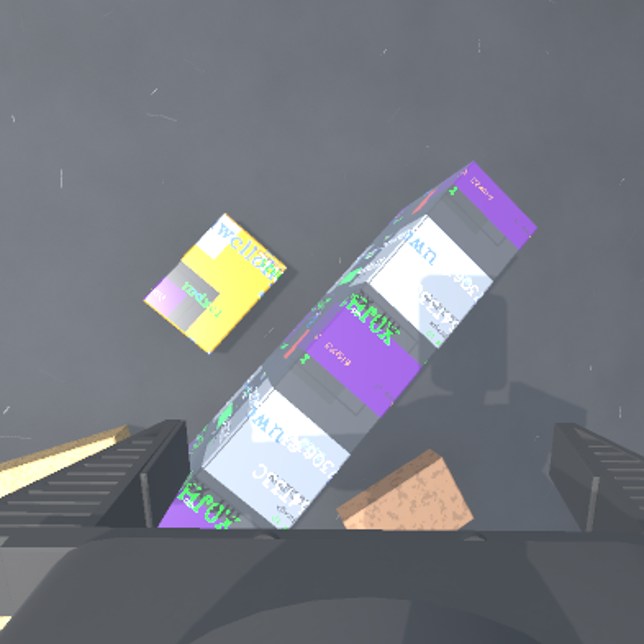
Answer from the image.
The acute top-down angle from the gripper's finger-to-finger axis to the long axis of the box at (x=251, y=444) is 48°.
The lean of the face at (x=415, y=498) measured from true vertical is 90°.
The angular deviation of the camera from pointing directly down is 9°.
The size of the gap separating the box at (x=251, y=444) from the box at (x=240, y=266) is 0.9 in.
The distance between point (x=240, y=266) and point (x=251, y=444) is 3.9 in.
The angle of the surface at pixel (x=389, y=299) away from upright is 90°.
